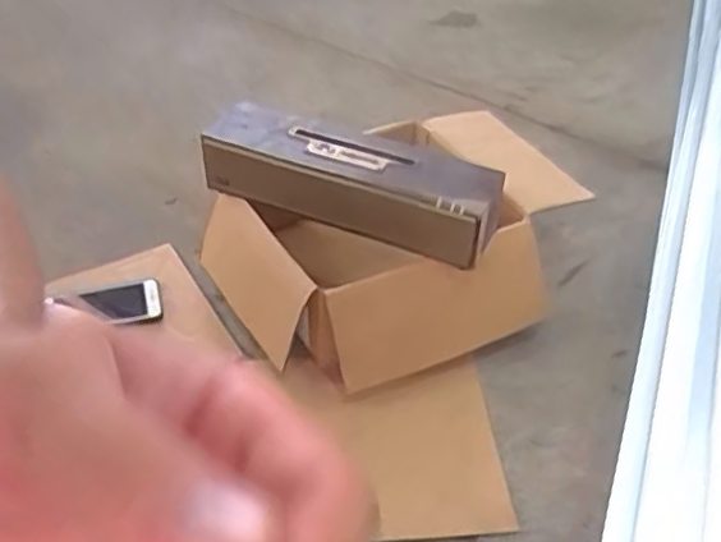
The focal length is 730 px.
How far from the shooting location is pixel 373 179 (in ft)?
2.978

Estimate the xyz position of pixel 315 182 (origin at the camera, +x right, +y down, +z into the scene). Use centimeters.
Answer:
(-5.8, -11.3, 92.6)

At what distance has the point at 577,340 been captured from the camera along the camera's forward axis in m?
0.980

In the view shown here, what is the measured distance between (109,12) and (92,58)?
14.34 inches

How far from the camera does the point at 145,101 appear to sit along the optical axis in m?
1.520

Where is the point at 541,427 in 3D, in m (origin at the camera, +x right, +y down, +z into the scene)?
(0.215, 0.186, 0.867)

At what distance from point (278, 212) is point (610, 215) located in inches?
22.33

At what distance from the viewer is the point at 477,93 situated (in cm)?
147.4

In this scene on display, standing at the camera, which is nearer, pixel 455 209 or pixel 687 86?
pixel 455 209

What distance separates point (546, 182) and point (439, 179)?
8.99 inches

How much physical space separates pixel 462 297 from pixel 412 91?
765 mm

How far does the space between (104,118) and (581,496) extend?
1144mm

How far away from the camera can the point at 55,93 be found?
5.415 ft

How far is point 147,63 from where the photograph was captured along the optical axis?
1.654 metres

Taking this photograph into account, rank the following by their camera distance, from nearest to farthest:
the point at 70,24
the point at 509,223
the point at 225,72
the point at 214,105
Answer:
1. the point at 509,223
2. the point at 214,105
3. the point at 225,72
4. the point at 70,24

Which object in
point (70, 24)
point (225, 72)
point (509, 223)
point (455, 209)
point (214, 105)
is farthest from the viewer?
point (70, 24)

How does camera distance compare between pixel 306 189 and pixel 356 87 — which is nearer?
pixel 306 189

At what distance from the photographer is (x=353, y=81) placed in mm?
1707

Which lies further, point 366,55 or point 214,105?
point 366,55

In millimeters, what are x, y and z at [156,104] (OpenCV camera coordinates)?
(-422, -345, 1508)

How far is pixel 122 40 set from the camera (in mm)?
1787

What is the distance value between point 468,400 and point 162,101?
3.175 feet

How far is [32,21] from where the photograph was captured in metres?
1.845
